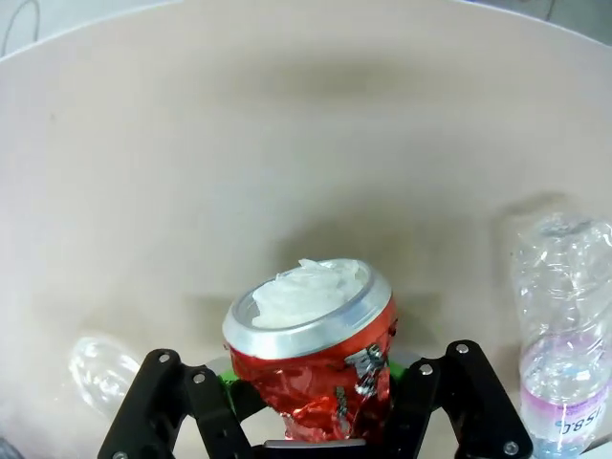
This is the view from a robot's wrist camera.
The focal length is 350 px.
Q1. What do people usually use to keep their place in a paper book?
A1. A bookmark

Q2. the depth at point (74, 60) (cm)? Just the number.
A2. 14

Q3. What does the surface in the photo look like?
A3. A plain, off-white surface with a curved edge

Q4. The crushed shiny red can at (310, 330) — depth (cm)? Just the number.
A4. 10

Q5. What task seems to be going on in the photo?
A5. Gripping or picking up a crushed can

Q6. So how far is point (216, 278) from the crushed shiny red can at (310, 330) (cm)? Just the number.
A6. 8

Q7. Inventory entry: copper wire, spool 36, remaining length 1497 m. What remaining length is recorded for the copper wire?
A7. The recorded remaining length is 1497 m.

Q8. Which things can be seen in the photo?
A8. Crushed red can with white material in it, clear plastic bottle, another clear plastic item, black gripper fingers

